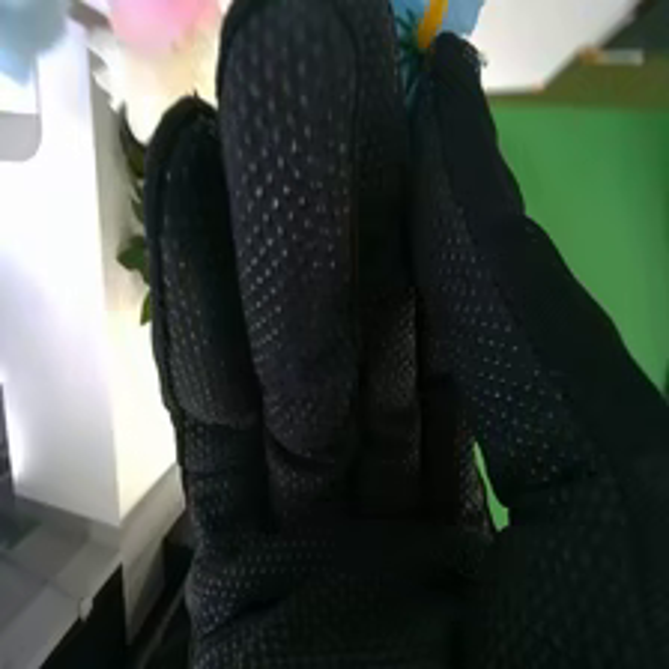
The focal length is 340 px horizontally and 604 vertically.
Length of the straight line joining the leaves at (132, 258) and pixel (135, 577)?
1.56 meters

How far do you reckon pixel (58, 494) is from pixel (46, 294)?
0.97 meters

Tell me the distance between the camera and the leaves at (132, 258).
2.74 meters

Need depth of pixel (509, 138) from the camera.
1.07 meters

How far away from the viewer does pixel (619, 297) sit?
1.03 meters

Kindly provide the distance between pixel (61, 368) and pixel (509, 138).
3.26 meters

